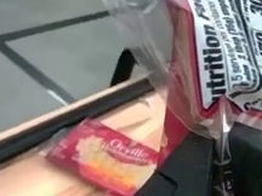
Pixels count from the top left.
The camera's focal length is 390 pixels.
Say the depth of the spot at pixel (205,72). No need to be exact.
Seen from the camera, the spot at pixel (205,72) lies at a depth of 114mm.
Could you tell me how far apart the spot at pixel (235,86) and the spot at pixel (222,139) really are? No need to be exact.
The spot at pixel (235,86) and the spot at pixel (222,139) sit about 31mm from each other.
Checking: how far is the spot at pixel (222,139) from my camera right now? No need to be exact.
The spot at pixel (222,139) lies at roughly 89mm from the camera.
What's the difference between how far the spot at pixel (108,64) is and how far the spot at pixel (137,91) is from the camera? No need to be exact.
The distance from the camera to the spot at pixel (108,64) minus the distance to the spot at pixel (137,91) comes out to 1888mm.
